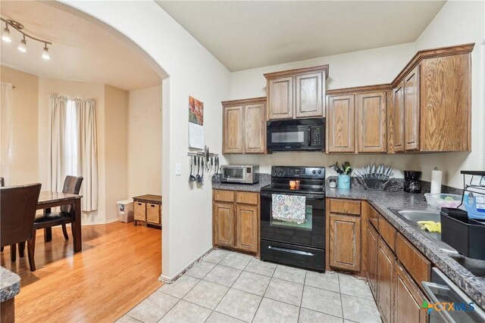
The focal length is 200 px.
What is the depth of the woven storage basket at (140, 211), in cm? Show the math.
Opposite edges: (139, 201), (140, 221)
Physical span: about 37.6 cm
Span in pixels = sqrt((140 - 139)^2 + (221 - 201)^2) = 20 px
Distance = focal length * physical span / span in pixels = 200 * 37.6 / 20 = 376.0 cm
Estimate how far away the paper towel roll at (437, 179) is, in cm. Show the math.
Opposite edges: (436, 168), (434, 194)
Physical span: about 23.6 cm
Span in pixels = sqrt((436 - 434)^2 + (194 - 168)^2) = 26 px
Distance = focal length * physical span / span in pixels = 200 * 23.6 / 26 = 181.5 cm
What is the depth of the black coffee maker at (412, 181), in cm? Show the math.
Opposite edges: (412, 170), (412, 193)
Physical span: about 26.1 cm
Span in pixels = 193 - 170 = 23 px
Distance = focal length * physical span / span in pixels = 200 * 26.1 / 23 = 227.0 cm
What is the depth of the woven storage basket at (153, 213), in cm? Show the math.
Opposite edges: (153, 203), (153, 224)
Physical span: about 38.3 cm
Span in pixels = 224 - 203 = 21 px
Distance = focal length * physical span / span in pixels = 200 * 38.3 / 21 = 364.8 cm
